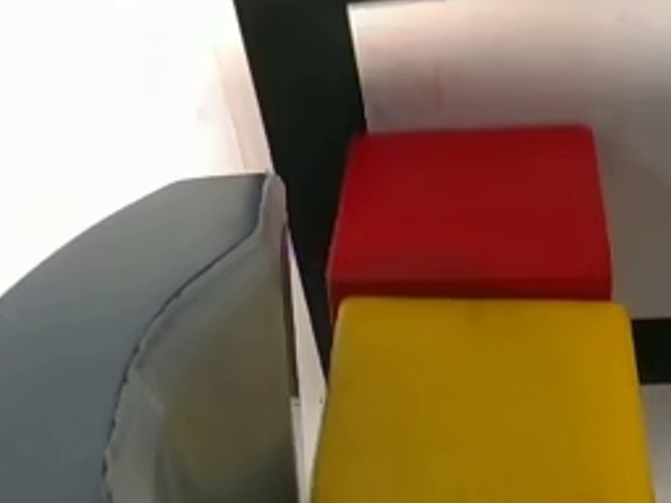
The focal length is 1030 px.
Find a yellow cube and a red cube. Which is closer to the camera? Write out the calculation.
Yellow cube: at (480, 459), depth ≈ 12.4 cm
Red cube: at (452, 213), depth ≈ 15.6 cm
Compare the depths: 12.4 < 15.6
Closer to the camera: yellow cube
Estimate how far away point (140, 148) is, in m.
0.187
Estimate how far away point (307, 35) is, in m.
0.167
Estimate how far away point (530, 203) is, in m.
0.155
